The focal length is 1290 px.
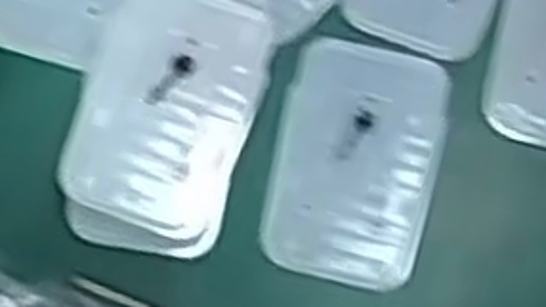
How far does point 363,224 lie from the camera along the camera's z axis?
37.7 centimetres

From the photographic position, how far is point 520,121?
38.4 cm

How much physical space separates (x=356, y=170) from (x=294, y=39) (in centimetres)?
4.4

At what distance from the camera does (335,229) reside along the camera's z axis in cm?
37.5

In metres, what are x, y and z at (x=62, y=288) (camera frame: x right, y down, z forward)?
(-0.059, 0.038, 0.362)

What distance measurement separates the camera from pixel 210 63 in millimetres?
370

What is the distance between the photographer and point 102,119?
363 millimetres

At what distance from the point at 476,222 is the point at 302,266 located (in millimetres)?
136

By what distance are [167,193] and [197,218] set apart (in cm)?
1.1

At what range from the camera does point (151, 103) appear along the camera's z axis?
14.39 inches

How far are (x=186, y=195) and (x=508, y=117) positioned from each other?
0.327 ft

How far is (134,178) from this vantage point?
1.190 feet

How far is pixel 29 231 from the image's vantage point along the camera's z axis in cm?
38.4

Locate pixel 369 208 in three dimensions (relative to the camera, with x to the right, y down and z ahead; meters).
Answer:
(0.028, 0.016, 0.378)

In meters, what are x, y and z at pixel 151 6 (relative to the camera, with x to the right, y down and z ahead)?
(-0.035, -0.043, 0.372)

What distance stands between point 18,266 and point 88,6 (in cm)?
8.1

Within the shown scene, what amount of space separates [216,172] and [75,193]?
0.131 ft

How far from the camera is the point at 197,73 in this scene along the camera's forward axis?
1.208 feet
